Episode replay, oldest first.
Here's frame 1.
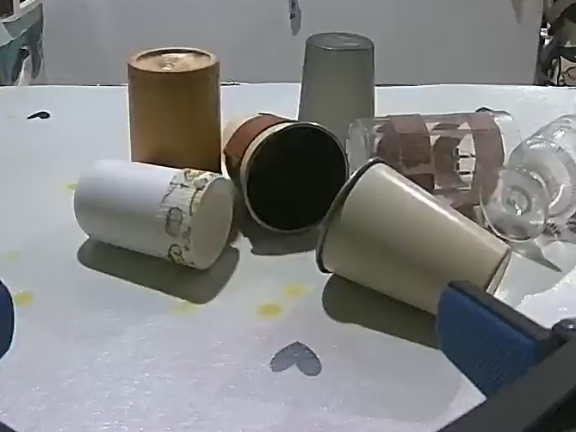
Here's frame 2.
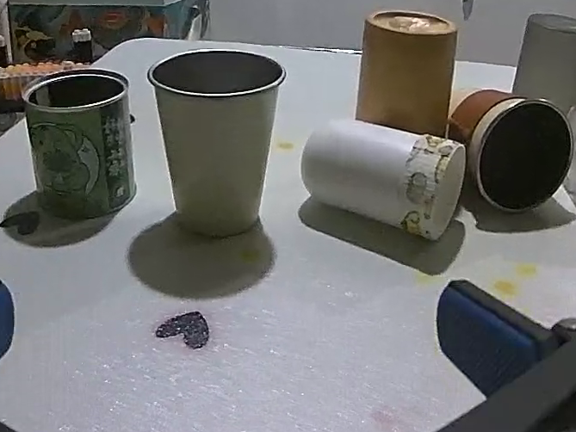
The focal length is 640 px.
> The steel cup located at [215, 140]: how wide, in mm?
65
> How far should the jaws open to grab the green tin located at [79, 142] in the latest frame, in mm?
68
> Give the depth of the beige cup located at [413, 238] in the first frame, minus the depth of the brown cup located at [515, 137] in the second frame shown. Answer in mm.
-57
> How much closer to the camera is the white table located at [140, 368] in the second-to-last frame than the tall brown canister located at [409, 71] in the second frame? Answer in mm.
84
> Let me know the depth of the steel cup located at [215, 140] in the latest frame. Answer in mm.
366
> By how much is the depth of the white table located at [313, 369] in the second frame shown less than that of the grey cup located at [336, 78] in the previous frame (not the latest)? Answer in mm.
227
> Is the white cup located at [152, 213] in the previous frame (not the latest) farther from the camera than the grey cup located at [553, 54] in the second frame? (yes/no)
no
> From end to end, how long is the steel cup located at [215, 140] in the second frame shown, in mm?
116
